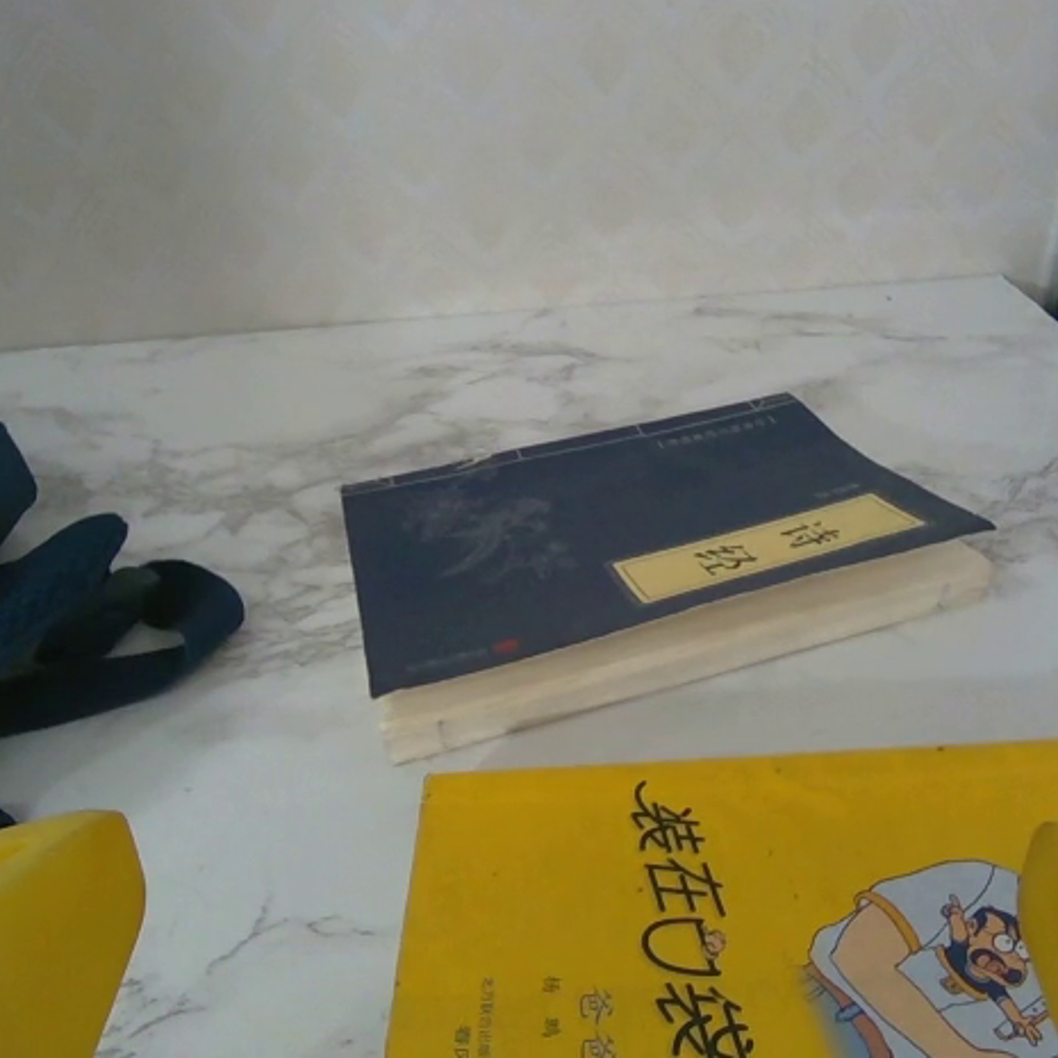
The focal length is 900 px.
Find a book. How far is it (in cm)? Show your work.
Pixel: (542, 581)
Endpoints: (363, 625), (941, 499)
Size in the image = √((941 − 363)² + (625 − 499)²) = 592 px
Actual size ≈ 18.4 cm
Depth = focal length × actual size / size in the image = 900 × 18.4 / 592 = 28.0 cm
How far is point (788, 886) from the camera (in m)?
0.19
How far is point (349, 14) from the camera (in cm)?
39.8
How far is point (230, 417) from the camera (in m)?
0.41
